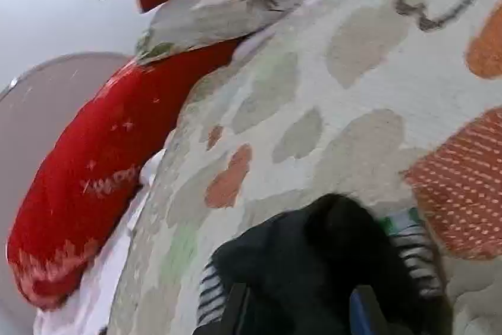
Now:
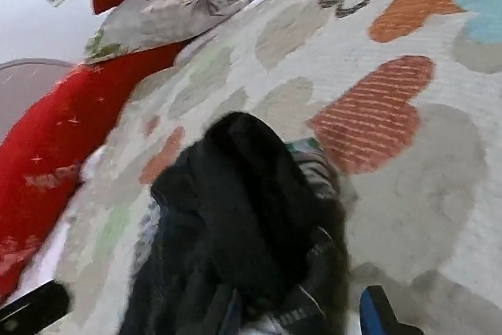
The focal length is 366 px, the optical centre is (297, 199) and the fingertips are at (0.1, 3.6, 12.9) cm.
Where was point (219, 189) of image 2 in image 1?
[312, 292]
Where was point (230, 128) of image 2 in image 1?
[326, 220]
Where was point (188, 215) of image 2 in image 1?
[273, 303]
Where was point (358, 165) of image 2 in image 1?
[467, 247]
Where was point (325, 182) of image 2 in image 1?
[429, 272]
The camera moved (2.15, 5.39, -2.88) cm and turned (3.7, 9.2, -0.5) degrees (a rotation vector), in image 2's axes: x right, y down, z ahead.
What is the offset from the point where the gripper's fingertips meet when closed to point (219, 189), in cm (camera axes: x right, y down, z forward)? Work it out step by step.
Match in image 1: (312, 292)
Lens distortion: small
With the camera's turn undone = (312, 292) rotated by (-3.7, -9.2, 0.5) degrees = (252, 318)
Parallax in y = 318 - 189 = 129 px
Pixels from centre = 318 - 199 = 119 px
Depth = (focal length * move down - pixels from centre * move ahead) / parallax = (366 * 5.39 - 119 * (-2.88)) / 129 = (1972.74 - (-342.72)) / 129 = 2315.46 / 129 = 17.9 cm
Right of the camera = (x - centre x) * depth / focal length = (219 - 297) * 17.9 / 366 = -3.8 cm
Down from the camera = (y - centre y) * depth / focal length = (189 - 199) * 17.9 / 366 = -0.5 cm
Offset = (right, down, depth) - fingertips = (-3.8, -0.5, 17.9) - (0.1, 3.6, 12.9) = (-3.9, -4.1, 5.0) cm
Is that point where the fingertips would close? no
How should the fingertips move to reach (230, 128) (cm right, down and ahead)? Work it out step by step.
Match in image 1: (326, 220)
Lens distortion: small
With the camera's turn undone = (326, 220) rotated by (-3.7, -9.2, 0.5) degrees = (267, 244)
Parallax in y = 244 - 128 = 116 px
Pixels from centre = 244 - 199 = 45 px
Depth = (focal length * move down - pixels from centre * move ahead) / parallax = (366 * 5.39 - 45 * (-2.88)) / 116 = (1972.74 - (-129.6)) / 116 = 2102.34 / 116 = 18.1 cm
Right of the camera = (x - centre x) * depth / focal length = (230 - 297) * 18.1 / 366 = -3.3 cm
Down from the camera = (y - centre y) * depth / focal length = (128 - 199) * 18.1 / 366 = -3.5 cm
Offset = (right, down, depth) - fingertips = (-3.3, -3.5, 18.1) - (0.1, 3.6, 12.9) = (-3.4, -7.1, 5.2) cm
Is that point where the fingertips would close? no
